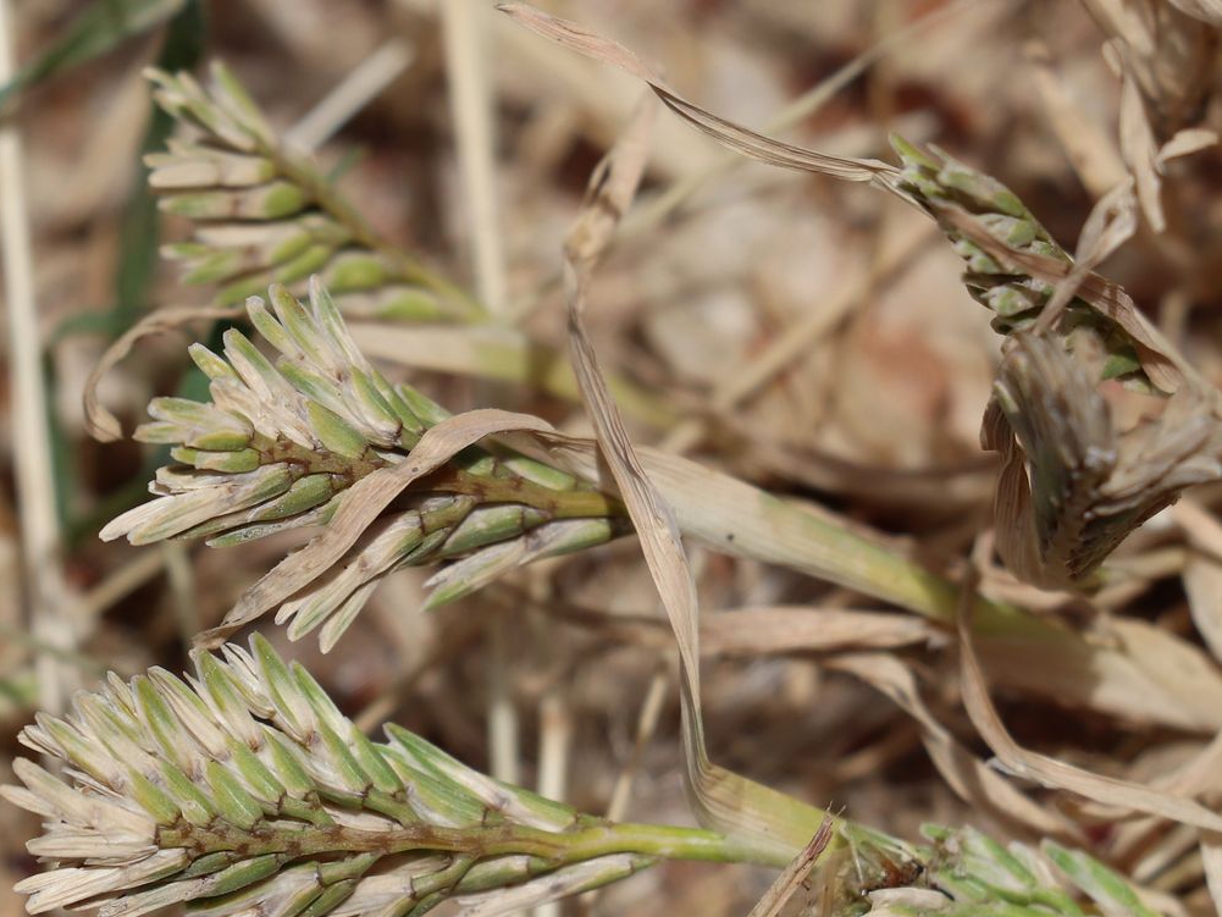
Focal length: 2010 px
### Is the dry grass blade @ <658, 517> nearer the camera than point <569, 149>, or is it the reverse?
The dry grass blade @ <658, 517> is the nearer one.

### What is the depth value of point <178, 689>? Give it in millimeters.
Looks like 58mm.

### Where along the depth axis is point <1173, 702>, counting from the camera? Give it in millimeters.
About 72mm.

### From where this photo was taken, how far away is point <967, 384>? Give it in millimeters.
Point <967, 384> sits about 87mm away.

